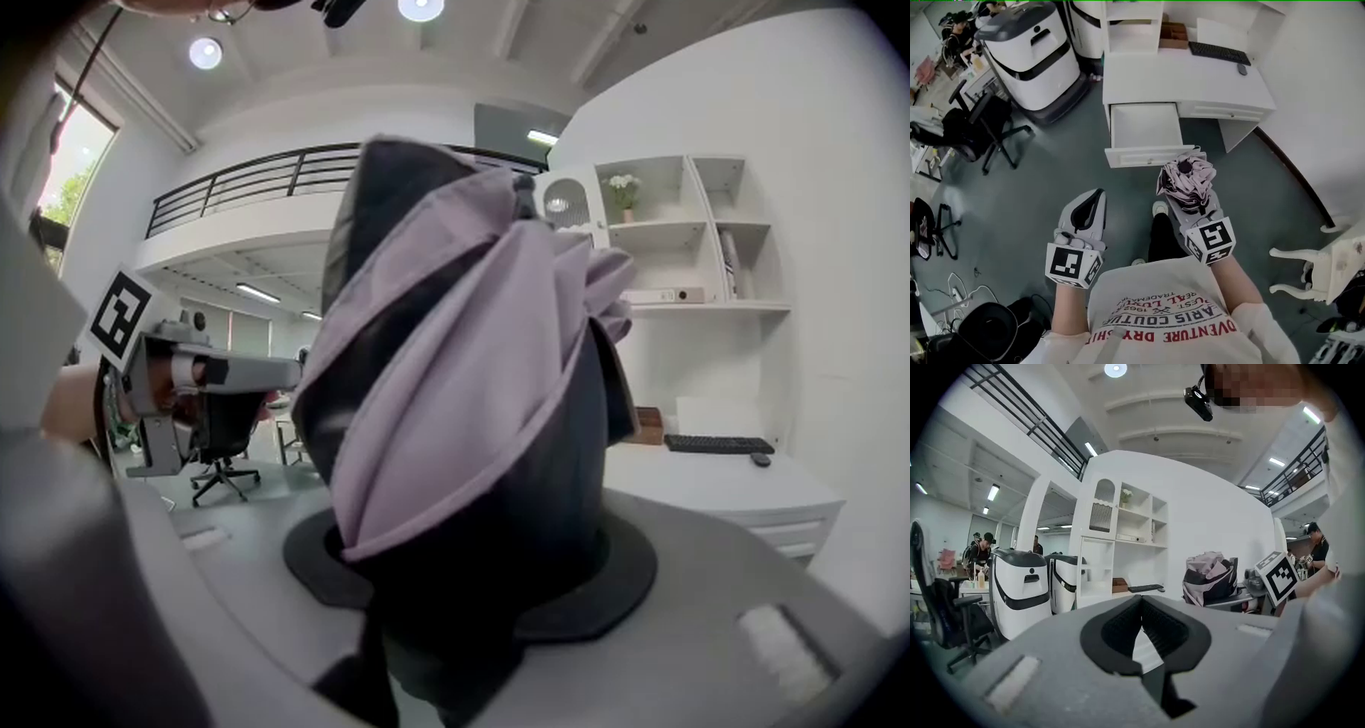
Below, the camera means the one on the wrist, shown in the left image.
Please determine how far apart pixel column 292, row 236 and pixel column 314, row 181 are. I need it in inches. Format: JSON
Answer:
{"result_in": 28.0}
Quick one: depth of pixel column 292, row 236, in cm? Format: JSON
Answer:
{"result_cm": 204.8}
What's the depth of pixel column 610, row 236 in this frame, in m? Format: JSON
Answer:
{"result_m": 0.686}
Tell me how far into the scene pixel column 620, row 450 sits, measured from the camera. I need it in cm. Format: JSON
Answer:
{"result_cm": 68.6}
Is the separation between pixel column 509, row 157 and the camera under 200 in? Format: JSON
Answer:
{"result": true}
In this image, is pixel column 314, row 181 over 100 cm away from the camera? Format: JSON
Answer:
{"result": true}
